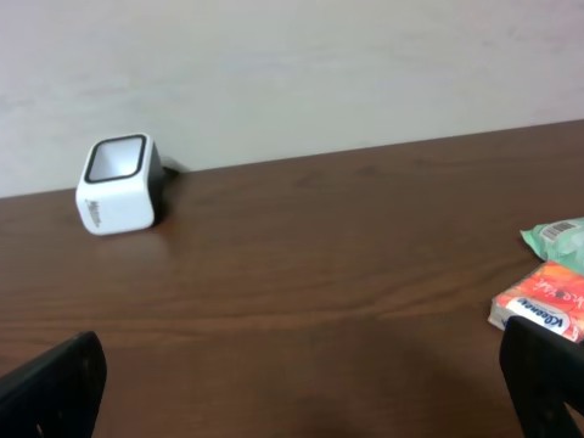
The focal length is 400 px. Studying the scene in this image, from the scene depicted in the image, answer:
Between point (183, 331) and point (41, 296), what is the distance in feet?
0.581

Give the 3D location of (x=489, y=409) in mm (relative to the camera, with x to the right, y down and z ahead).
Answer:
(123, 119, 244)

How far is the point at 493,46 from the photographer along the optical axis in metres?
0.528

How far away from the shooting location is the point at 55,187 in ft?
2.032

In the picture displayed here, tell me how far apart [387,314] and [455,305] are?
0.056m

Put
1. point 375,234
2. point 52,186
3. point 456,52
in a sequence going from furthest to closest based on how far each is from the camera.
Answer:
point 52,186 > point 456,52 > point 375,234

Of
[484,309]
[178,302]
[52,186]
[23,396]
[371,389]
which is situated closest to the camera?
[23,396]

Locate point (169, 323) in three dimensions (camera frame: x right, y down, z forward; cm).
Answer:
(-10.7, 9.1, 34.8)

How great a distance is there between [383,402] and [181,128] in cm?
45.4

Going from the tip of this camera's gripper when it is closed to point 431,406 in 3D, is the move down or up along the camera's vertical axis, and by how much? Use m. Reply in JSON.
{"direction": "down", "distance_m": 0.086}

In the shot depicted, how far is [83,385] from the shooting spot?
0.081 meters

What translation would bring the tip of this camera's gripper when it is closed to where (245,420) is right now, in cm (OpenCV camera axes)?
(-3.1, 9.9, 16.6)

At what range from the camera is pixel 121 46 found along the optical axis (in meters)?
0.508

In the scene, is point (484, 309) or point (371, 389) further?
point (484, 309)

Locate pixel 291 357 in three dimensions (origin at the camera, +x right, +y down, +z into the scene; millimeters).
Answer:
(0, 104, 299)

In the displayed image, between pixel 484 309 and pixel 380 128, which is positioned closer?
pixel 484 309

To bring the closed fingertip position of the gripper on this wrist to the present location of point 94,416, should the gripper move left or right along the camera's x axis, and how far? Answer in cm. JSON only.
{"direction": "left", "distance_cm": 4.3}

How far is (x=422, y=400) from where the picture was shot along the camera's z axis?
25.6 centimetres

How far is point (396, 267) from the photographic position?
369 mm

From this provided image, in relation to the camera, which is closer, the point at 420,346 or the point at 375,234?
the point at 420,346

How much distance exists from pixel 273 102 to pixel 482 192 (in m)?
0.295

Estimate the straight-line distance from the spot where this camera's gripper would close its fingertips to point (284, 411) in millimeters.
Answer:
192

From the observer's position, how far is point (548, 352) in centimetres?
7.7

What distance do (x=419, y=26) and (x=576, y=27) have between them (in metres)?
0.214

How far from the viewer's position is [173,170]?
606mm

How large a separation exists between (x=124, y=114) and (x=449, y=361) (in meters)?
0.510

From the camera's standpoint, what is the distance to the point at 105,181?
1.507 feet
